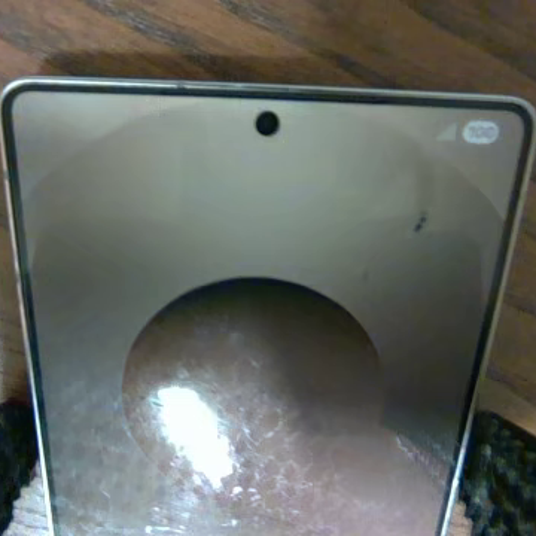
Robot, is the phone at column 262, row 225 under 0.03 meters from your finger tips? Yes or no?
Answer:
no
